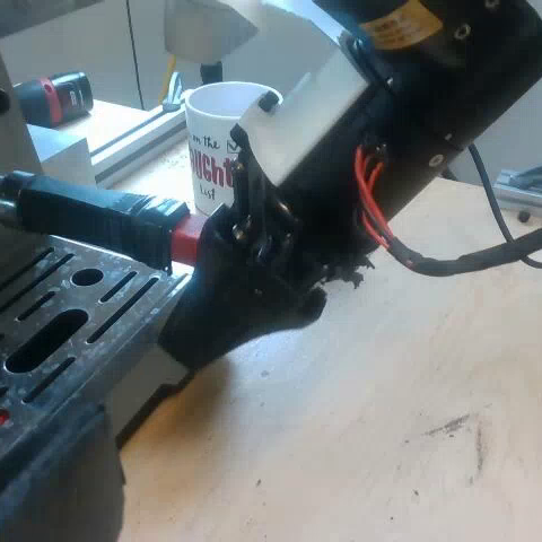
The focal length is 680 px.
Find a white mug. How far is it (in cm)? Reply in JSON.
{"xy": [213, 147], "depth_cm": 55.5}
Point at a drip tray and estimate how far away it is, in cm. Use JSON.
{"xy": [43, 328], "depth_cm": 38.8}
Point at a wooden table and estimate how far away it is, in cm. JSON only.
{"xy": [416, 373], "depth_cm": 44.7}
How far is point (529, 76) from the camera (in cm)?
27.6
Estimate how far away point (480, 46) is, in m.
0.26
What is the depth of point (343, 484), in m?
0.38
